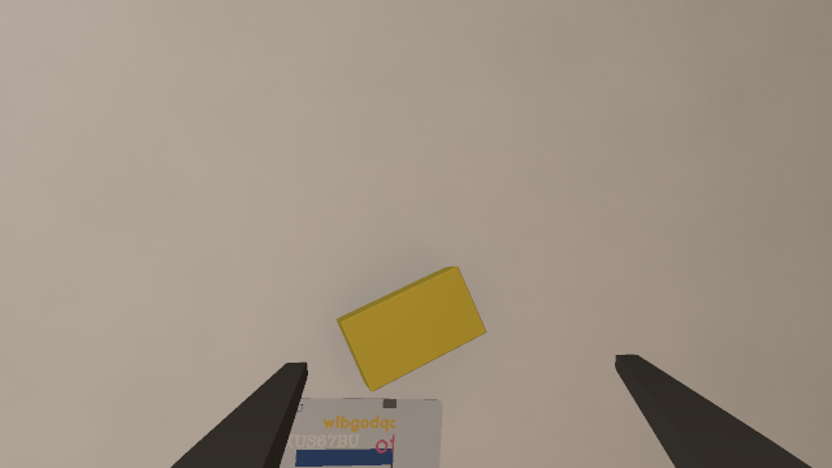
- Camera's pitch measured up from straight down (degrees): 15°
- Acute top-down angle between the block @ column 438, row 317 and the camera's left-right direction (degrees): 25°
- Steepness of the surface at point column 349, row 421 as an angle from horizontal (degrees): 0°
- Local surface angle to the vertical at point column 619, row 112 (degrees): 90°
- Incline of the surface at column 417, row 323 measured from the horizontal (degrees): 0°
